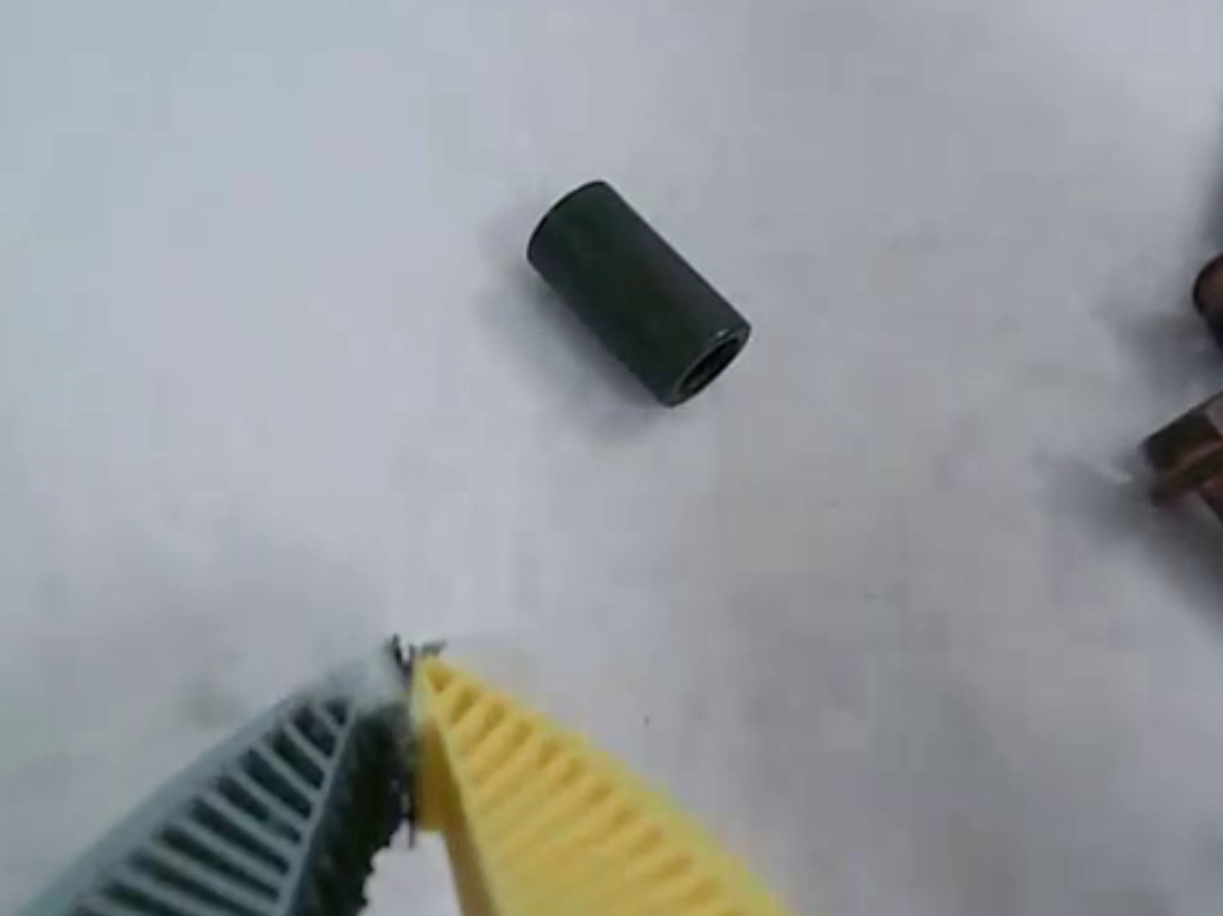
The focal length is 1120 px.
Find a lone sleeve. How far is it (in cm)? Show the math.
Location: (640, 298)
Endpoints: (550, 208), (718, 376)
Size in the image = sqrt((718 - 550)^2 + (376 - 208)^2) = 238 px
Actual size ≈ 3.9 cm
Depth = focal length * actual size / size in the image = 1120 * 3.9 / 238 = 18.4 cm
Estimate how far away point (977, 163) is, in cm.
20.8
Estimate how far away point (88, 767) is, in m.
0.162
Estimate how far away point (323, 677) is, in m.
0.167
